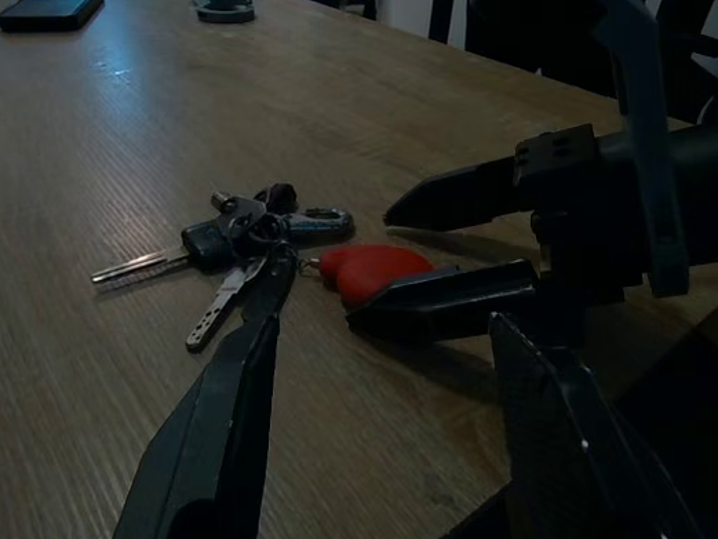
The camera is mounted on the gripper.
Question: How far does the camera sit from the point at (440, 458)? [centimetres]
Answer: 17.8 centimeters

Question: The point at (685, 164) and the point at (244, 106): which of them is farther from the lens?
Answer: the point at (244, 106)

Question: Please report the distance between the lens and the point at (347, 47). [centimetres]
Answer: 55.9 centimeters

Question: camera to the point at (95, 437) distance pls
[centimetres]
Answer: 17.5 centimeters

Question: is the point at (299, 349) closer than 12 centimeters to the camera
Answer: no

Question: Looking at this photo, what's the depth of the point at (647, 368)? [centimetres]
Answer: 21.5 centimeters

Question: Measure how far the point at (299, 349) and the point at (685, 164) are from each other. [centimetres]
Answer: 14.9 centimeters

